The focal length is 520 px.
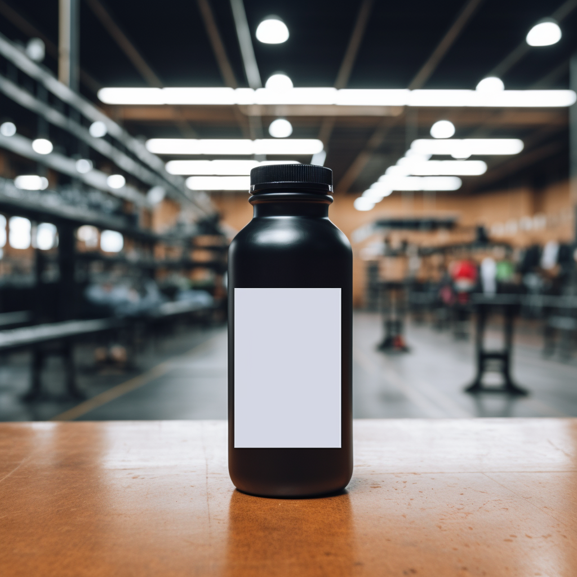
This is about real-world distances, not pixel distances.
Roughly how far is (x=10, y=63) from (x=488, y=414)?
4.37m

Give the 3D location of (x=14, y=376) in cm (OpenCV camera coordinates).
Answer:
(-240, 77, 454)

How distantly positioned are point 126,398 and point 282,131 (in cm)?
539

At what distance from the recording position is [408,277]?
12438mm

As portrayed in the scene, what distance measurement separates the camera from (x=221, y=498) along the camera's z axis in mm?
400

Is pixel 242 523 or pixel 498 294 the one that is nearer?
pixel 242 523

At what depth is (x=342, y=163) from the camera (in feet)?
39.0

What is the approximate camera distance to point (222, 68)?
6363 mm

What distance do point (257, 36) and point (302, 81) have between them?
188 cm

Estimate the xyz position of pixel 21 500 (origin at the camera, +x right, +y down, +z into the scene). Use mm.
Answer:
(-205, 162, 396)

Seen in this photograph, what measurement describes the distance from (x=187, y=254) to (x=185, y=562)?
32.4 feet

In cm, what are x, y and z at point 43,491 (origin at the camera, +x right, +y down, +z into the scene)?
(-20, 16, 42)

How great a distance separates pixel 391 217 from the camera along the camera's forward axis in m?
16.3

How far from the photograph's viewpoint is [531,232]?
13.3 meters

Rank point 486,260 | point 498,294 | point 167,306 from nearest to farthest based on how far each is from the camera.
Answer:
point 167,306 < point 498,294 < point 486,260

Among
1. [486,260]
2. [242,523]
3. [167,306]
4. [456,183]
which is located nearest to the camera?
[242,523]

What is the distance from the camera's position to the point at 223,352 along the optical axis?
6234 mm

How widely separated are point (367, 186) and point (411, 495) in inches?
588

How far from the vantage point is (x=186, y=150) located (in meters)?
10.0

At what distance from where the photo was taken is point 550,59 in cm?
628

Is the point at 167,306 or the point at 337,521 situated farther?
the point at 167,306

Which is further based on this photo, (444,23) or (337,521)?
(444,23)

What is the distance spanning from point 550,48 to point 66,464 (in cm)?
710
